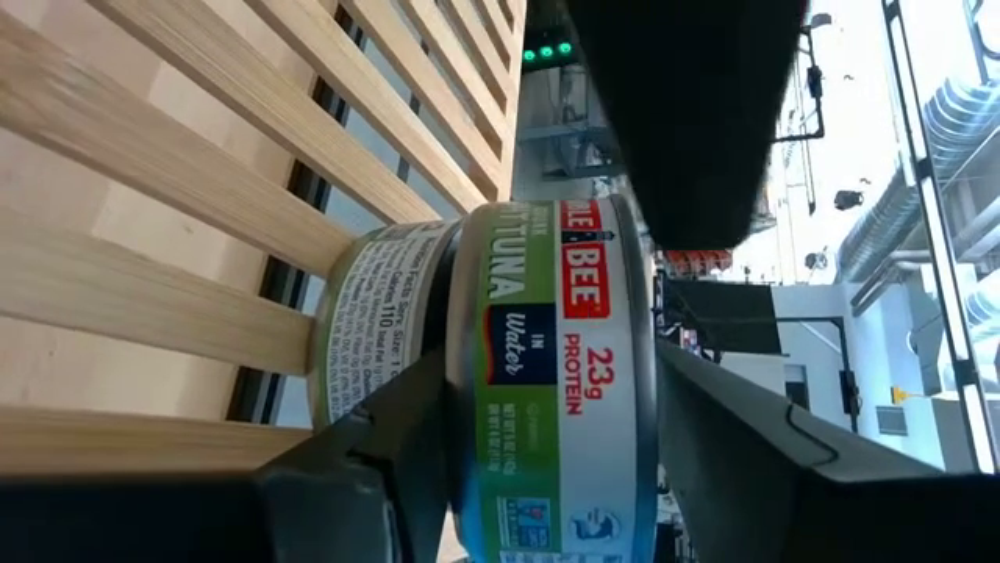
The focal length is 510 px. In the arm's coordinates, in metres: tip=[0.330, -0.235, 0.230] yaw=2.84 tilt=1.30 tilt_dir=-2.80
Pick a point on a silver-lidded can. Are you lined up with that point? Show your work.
Silver-lidded can: at (550, 319)
Spot straight below the gripper: (317, 372)
Error right in the picture ≈ -0.022 m (as if seen from straight overhead; perspective puts the point's pixel right of the landing spot)
Error up in the picture ≈ 0.007 m
Picture right, in the arm's axes = (cos(yaw), sin(yaw)) = (cos(2.84), sin(2.84)) = (-0.955, 0.297)
Picture up, in the arm's axes = (-sin(yaw), cos(yaw)) = (-0.297, -0.955)
Move = error right × picture right + error up × picture up = -0.022 × (-0.955, 0.297) + 0.007 × (-0.297, -0.955) = (0.019, -0.013) m
Goal = tip + move = (0.330, -0.235) + (0.019, -0.013) = (0.349, -0.248) m
Length of the move = √(0.019² + (-0.013)²) = 0.023 m
Lined up (within 0.02 m)? 0.023 ≥ 0.02, so no
